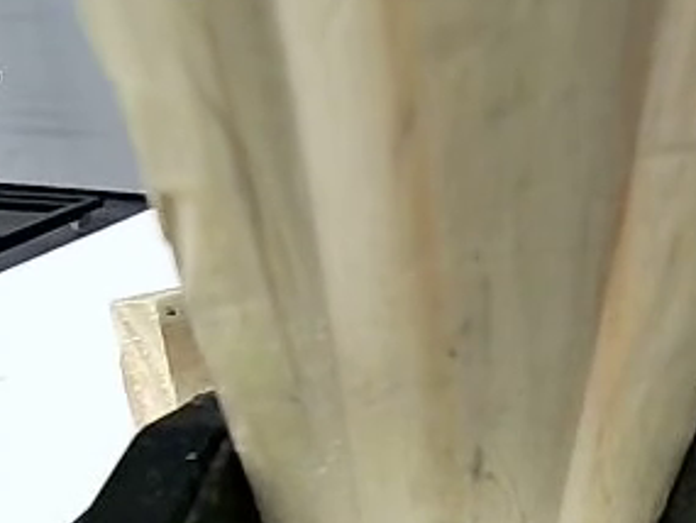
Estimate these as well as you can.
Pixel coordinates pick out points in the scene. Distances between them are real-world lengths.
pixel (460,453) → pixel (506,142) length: 2.8 centimeters
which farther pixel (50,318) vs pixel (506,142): Pixel (50,318)
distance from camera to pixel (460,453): 6.2 centimeters
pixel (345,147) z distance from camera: 5.1 centimeters
